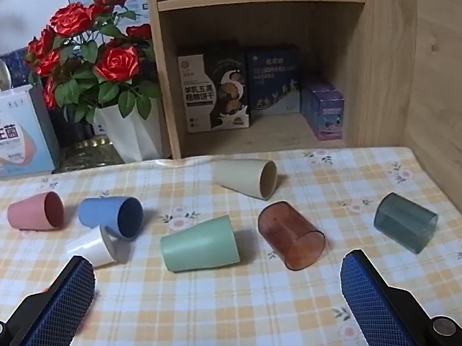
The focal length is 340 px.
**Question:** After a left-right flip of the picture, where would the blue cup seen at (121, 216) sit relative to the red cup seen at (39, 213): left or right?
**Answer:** Left

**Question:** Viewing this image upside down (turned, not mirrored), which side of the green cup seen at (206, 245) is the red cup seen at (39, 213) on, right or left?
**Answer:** Right

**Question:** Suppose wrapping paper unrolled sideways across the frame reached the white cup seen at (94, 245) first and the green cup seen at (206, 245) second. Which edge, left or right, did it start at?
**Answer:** Left

